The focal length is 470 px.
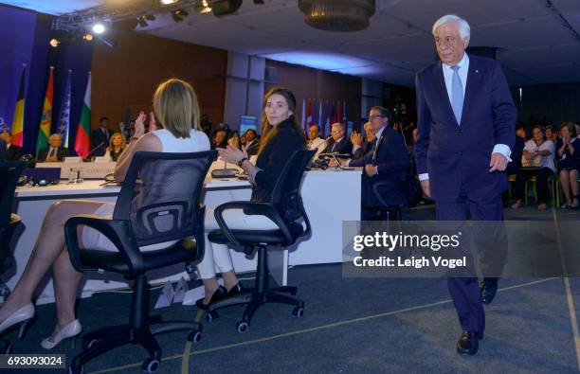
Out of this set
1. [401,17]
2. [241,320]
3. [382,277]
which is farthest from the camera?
[401,17]

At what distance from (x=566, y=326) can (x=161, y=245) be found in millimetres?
2107

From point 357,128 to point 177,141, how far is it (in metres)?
12.5

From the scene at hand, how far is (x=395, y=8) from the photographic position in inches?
287

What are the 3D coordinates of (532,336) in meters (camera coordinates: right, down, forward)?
(1.20, 0.74, 2.33)

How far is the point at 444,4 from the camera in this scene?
690 centimetres

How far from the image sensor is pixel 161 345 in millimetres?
2271

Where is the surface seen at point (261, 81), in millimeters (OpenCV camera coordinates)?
(-711, -2588, 11578)

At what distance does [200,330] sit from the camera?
232 centimetres

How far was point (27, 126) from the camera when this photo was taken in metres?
8.34

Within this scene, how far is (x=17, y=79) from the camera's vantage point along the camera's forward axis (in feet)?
26.7

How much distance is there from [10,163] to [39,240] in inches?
21.6

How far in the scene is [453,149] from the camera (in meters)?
2.13

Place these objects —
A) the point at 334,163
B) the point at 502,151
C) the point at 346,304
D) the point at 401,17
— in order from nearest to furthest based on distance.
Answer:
the point at 502,151 → the point at 346,304 → the point at 334,163 → the point at 401,17

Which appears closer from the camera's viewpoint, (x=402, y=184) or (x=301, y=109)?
(x=402, y=184)

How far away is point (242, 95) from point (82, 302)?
8837 millimetres

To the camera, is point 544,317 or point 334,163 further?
point 334,163

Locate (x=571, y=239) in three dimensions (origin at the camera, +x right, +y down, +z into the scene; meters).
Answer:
(3.00, 0.55, 5.00)

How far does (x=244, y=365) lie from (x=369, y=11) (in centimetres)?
523

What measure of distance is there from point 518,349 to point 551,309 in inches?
29.5

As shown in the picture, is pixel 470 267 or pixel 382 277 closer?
pixel 470 267

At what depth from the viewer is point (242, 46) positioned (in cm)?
1040

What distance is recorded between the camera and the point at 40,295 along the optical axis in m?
2.97
